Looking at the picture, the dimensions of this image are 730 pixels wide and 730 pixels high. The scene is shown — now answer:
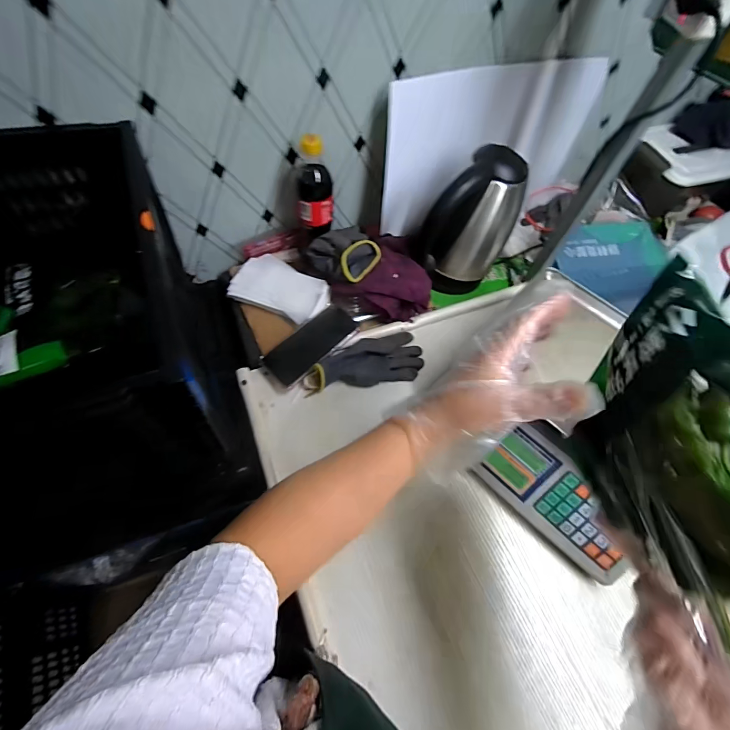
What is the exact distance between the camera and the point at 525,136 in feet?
2.282

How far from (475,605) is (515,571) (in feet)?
0.232

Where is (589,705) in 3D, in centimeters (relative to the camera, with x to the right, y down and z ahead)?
(26.7, 40.4, 43.9)

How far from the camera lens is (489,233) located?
0.640 meters

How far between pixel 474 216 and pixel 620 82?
17.10 inches

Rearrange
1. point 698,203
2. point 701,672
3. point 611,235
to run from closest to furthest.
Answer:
point 701,672 → point 611,235 → point 698,203

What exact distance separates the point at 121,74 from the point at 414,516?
2.145ft

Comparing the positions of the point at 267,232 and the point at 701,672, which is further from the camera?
the point at 267,232

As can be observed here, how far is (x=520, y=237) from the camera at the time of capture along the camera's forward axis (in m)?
0.839

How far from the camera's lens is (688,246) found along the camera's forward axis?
79.6cm

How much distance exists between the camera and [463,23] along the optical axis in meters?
0.517

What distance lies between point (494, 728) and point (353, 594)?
21.5 cm

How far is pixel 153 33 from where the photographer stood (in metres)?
0.412

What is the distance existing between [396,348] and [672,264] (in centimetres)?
41.5

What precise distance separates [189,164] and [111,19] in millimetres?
166

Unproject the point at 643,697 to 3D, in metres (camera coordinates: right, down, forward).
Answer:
(0.210, 0.251, 0.279)

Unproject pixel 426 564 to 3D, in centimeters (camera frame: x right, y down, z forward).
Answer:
(8.1, 26.4, 48.9)

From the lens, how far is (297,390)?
0.605 meters

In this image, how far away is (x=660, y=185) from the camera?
79.6cm

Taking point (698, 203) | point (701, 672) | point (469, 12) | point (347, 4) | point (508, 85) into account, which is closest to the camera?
point (701, 672)

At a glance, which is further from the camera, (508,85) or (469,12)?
(508,85)

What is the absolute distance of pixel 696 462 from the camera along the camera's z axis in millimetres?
243

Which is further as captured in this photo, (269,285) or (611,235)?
(611,235)
